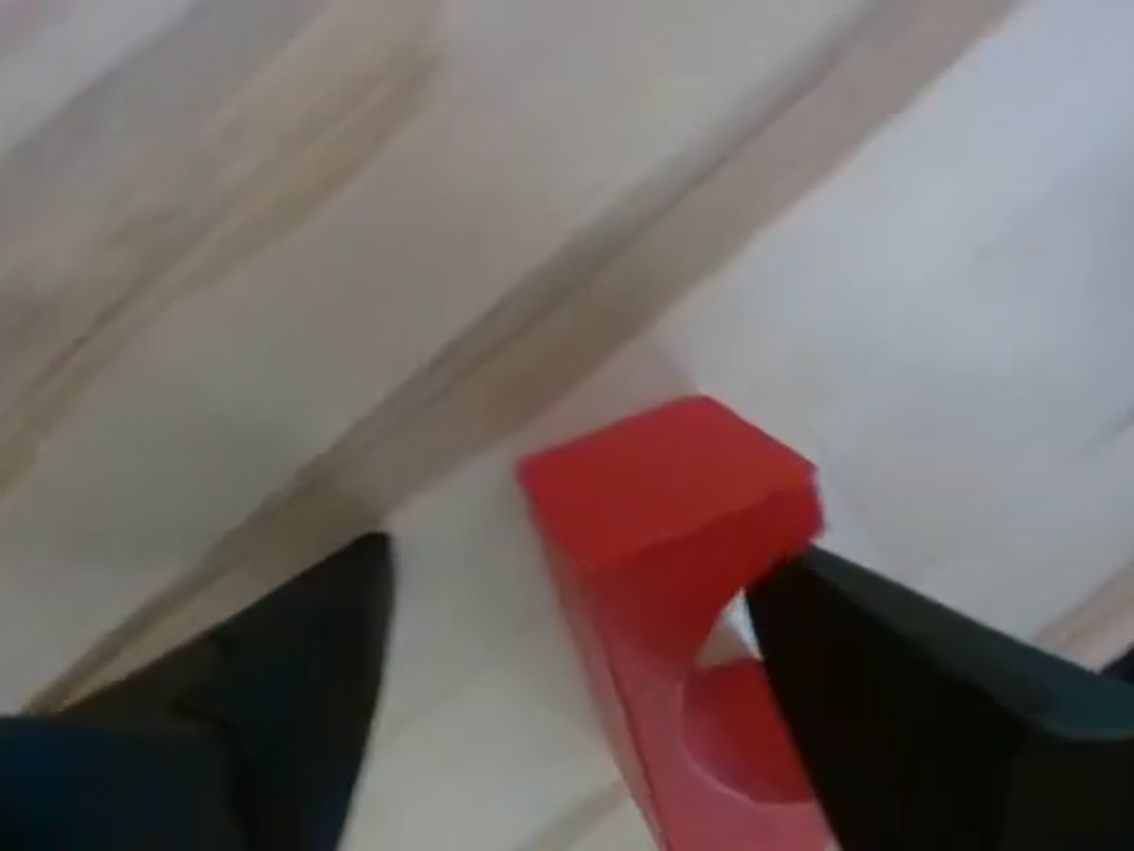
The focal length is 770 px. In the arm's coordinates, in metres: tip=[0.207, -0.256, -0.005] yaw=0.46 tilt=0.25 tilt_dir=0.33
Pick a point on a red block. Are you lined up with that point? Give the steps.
Red block: pixel (676, 504)
Spot straight below the gripper: (562, 566)
Offset right in the image ~ 0.006 m
Offset up in the image ~ 0.019 m
Image right, in the arm's axes = (cos(yaw), sin(yaw)) = (cos(0.46), sin(0.46)) = (0.896, 0.444)
Image up, in the arm's axes = (-sin(yaw), cos(yaw)) = (-0.444, 0.896)
Move = offset right * image right + offset up * image up = 0.006 * (0.896, 0.444) + 0.019 * (-0.444, 0.896) = (-0.003, 0.020) m
Target = tip + move = (0.207, -0.256) + (-0.003, 0.020) = (0.204, -0.236) m
Distance to move = sqrt((-0.003)**2 + 0.020**2) = 0.02022 m
Lined up (within 0.02 m)? 0.02022 >= 0.02, so no
